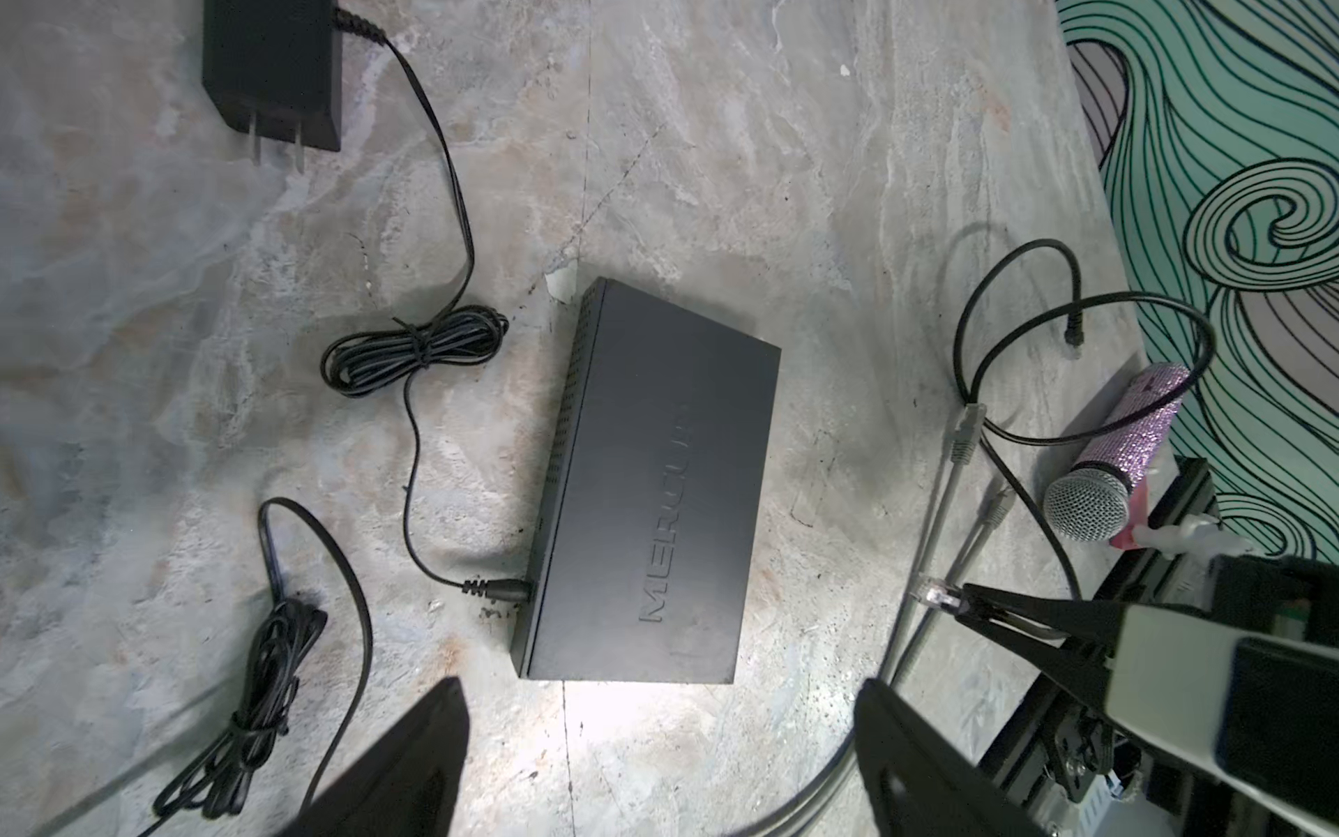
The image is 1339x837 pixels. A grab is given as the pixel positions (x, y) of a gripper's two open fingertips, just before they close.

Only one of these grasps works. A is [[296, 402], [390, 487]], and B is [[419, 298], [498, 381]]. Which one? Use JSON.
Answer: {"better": "B", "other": "misses"}

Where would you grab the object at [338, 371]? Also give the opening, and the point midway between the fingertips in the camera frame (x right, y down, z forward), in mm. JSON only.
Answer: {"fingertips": [[304, 377], [524, 340]], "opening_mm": 81, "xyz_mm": [-95, -28, 190]}

